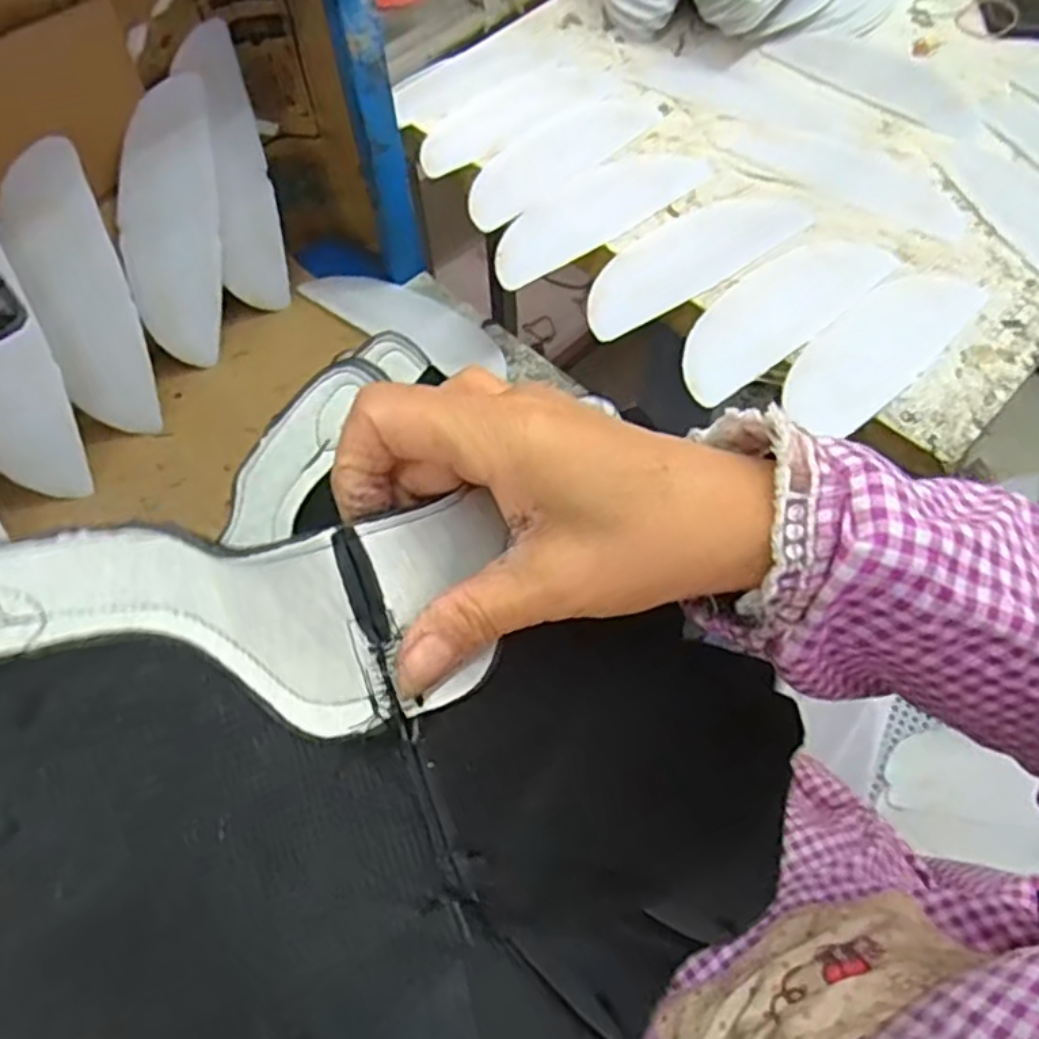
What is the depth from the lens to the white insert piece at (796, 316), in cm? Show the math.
Opposite edges: (686, 388), (881, 248)
Real span across the view ~ 16.7 cm
Span in the image = sqrt((881 - 686)**2 + (388 - 248)**2) = 240 px
Focal length ~ 780 px
Depth = focal length * real span / span in the image = 780 * 16.7 / 240 = 54.3 cm
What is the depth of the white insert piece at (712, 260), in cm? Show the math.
Opposite edges: (588, 322), (805, 208)
Real span across the view ~ 18.0 cm
Span in the image = sqrt((805 - 588)**2 + (322 - 208)**2) = 245 px
Depth = focal length * real span / span in the image = 780 * 18.0 / 245 = 57.3 cm
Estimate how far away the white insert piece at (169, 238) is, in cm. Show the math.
Opposite edges: (175, 74), (191, 366)
Real span across the view ~ 20.7 cm
Span in the image = sqrt((191 - 175)**2 + (366 - 74)**2) = 292 px
Depth = focal length * real span / span in the image = 780 * 20.7 / 292 = 55.3 cm
